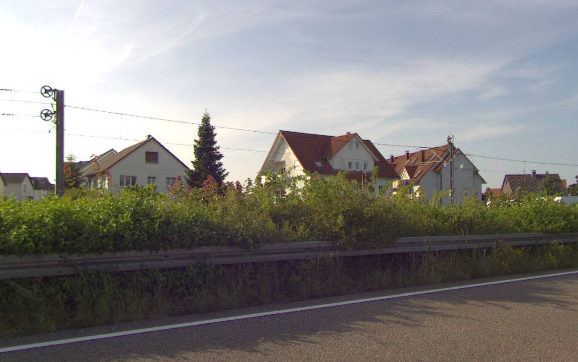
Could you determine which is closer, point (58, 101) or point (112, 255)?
point (112, 255)

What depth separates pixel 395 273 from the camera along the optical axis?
27.3ft

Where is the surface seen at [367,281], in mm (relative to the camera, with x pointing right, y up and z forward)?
(1348, -1678, 7723)

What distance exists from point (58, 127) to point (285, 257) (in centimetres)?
1747

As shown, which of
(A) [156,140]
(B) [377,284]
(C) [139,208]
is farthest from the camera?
(A) [156,140]

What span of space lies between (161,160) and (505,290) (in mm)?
46709

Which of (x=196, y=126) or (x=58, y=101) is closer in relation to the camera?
(x=58, y=101)

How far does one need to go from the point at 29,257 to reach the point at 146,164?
46.2 m

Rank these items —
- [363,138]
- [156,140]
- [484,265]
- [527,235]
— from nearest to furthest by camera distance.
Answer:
[484,265]
[527,235]
[156,140]
[363,138]

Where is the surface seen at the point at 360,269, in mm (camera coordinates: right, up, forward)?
(1327, -1598, 8395)

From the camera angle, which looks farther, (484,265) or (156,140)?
(156,140)

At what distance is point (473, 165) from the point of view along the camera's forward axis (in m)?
69.6

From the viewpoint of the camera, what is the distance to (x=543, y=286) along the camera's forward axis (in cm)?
821

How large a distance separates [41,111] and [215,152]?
22.4 meters

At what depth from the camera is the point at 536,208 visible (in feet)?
42.2

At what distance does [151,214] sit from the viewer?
6.19 metres

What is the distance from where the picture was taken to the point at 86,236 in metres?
5.33

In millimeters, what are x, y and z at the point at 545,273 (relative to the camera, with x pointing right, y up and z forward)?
(5330, -1862, 9716)

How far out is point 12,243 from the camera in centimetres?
482

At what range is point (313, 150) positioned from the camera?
5564cm

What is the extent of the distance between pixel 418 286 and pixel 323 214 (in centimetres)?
205

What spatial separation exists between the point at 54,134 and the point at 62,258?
17.5m

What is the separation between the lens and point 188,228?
20.6 feet
